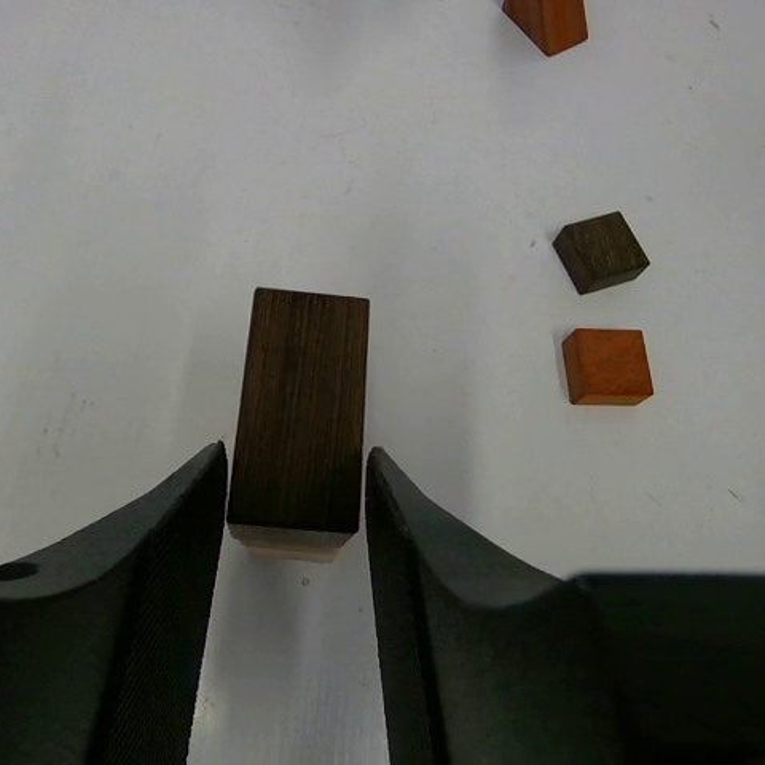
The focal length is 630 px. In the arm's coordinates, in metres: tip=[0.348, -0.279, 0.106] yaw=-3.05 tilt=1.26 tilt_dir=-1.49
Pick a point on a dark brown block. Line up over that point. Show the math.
Dark brown block: at (601, 255)
Going straight down, the gripper lands at: (293, 460)
Error right in the picture ≈ 0.132 m
Error up in the picture ≈ 0.118 m
Picture right, in the arm's axes = (cos(yaw), sin(yaw)) = (cos(-3.05), sin(-3.05)) = (-0.996, -0.091)
Picture up, in the arm's axes = (-sin(yaw), cos(yaw)) = (0.091, -0.996)
Move = error right × picture right + error up × picture up = 0.132 × (-0.996, -0.091) + 0.118 × (0.091, -0.996) = (-0.121, -0.130) m
Goal = tip + move = (0.348, -0.279) + (-0.121, -0.130) = (0.227, -0.409) m
Distance to move = √((-0.121)² + (-0.130)²) = 0.178 m
Lined up before the move (within 0.02 m)? 0.178 ≥ 0.02, so no
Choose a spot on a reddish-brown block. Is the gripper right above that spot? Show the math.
Reddish-brown block: at (604, 359)
Going straight down, the gripper lands at: (293, 460)
Error right in the picture ≈ 0.126 m
Error up in the picture ≈ 0.068 m
Picture right, in the arm's axes = (cos(yaw), sin(yaw)) = (cos(-3.05), sin(-3.05)) = (-0.996, -0.091)
Picture up, in the arm's axes = (-sin(yaw), cos(yaw)) = (0.091, -0.996)
Move = error right × picture right + error up × picture up = 0.126 × (-0.996, -0.091) + 0.068 × (0.091, -0.996) = (-0.119, -0.079) m
Goal = tip + move = (0.348, -0.279) + (-0.119, -0.079) = (0.229, -0.358) m
Distance to move = √((-0.119)² + (-0.079)²) = 0.143 m
Lined up (within 0.02 m)? 0.143 ≥ 0.02, so no
